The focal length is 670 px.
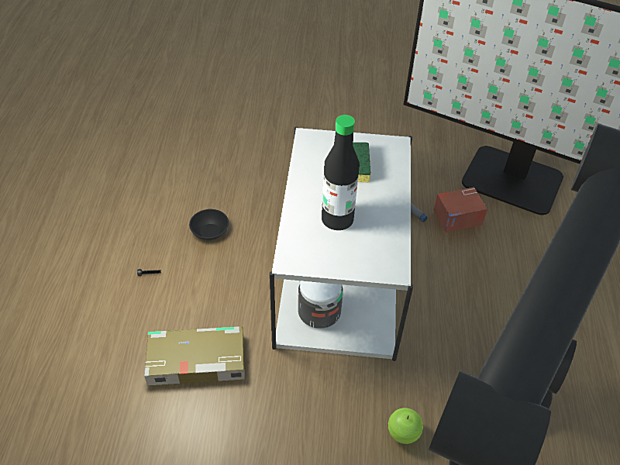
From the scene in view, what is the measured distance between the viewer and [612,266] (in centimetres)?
150.0

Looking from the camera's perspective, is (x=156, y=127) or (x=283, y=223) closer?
(x=283, y=223)

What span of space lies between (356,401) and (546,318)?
554 millimetres

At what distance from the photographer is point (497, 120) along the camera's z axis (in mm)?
1569

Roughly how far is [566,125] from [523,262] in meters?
0.316

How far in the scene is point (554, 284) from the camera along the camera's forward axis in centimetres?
82.4

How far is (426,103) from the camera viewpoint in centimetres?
163.4

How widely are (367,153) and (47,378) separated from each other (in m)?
0.753

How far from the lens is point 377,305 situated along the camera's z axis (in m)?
1.400

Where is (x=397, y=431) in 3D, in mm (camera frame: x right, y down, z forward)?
(155, 350, 1186)

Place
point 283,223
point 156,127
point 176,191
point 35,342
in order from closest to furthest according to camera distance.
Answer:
point 283,223 → point 35,342 → point 176,191 → point 156,127

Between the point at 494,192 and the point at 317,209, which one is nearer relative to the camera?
the point at 317,209

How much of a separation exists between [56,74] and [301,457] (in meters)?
1.317

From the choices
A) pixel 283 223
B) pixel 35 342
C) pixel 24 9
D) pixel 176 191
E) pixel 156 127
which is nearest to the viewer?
pixel 283 223

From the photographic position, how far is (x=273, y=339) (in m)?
1.312

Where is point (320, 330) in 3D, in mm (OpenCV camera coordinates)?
(21, 197, 1357)

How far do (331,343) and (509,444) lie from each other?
0.638 metres

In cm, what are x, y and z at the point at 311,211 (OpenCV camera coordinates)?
(0.4, -4.0, 125.8)

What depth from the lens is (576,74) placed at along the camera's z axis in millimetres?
1400

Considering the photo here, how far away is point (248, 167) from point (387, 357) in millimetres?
622

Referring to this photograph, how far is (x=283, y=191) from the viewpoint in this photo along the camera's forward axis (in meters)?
1.631

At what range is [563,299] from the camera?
81.2 centimetres

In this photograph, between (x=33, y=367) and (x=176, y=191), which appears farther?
(x=176, y=191)
